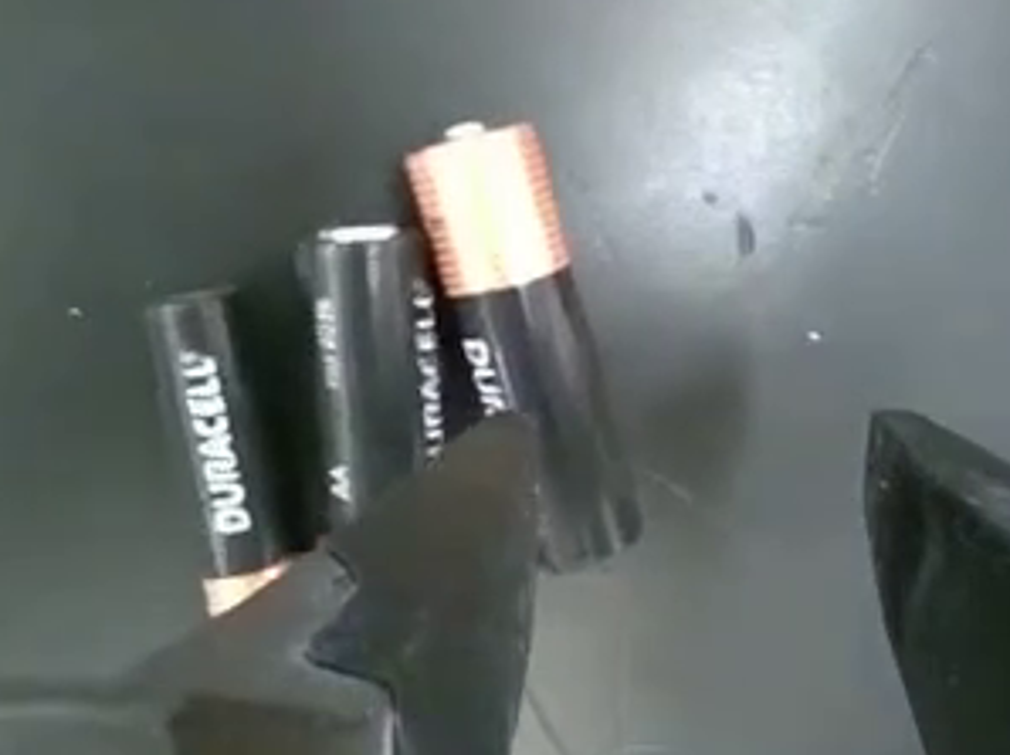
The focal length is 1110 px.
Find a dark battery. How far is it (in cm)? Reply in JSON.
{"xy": [479, 177], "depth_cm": 11.4}
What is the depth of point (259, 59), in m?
0.12
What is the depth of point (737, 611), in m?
0.13
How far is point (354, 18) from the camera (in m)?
0.12
